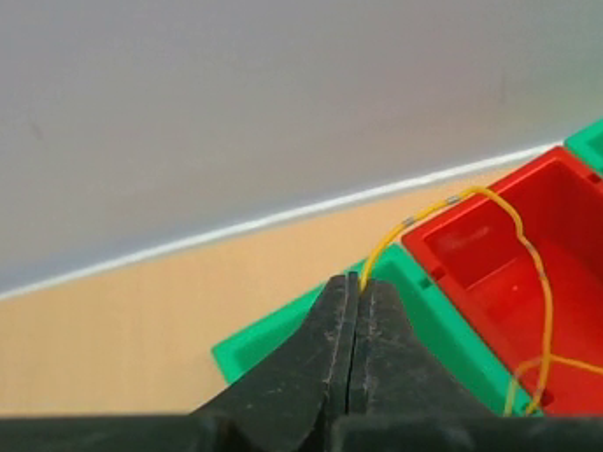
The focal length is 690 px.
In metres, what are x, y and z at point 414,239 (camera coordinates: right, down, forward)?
(0.064, 0.007, 0.386)

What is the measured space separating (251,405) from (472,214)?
1.081 ft

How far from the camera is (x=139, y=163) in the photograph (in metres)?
0.48

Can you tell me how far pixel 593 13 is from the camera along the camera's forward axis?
428 millimetres

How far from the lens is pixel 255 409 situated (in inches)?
3.18

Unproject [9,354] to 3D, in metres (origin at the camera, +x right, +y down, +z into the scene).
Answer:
(-0.202, 0.090, 0.508)

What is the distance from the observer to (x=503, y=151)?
517 millimetres

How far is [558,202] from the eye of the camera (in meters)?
0.42

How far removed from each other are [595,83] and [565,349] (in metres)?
0.20

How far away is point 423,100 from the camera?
1.536 feet

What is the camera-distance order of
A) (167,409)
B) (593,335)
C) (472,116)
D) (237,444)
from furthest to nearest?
(472,116) > (167,409) > (593,335) > (237,444)

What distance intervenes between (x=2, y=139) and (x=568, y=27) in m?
0.37

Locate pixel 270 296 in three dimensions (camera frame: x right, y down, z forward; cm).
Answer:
(-2.0, 4.9, 48.7)

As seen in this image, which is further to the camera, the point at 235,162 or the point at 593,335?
the point at 235,162

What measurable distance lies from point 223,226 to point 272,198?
1.76 inches

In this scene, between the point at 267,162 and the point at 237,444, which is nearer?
the point at 237,444

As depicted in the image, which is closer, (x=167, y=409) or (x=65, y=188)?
(x=167, y=409)

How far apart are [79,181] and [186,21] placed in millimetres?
145

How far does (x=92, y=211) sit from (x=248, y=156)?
0.12 m

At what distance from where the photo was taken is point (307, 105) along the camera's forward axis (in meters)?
0.46

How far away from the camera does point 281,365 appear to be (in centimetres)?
9.7

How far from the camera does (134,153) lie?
47.0 centimetres

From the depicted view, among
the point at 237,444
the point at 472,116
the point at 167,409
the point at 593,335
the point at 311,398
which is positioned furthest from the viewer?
the point at 472,116
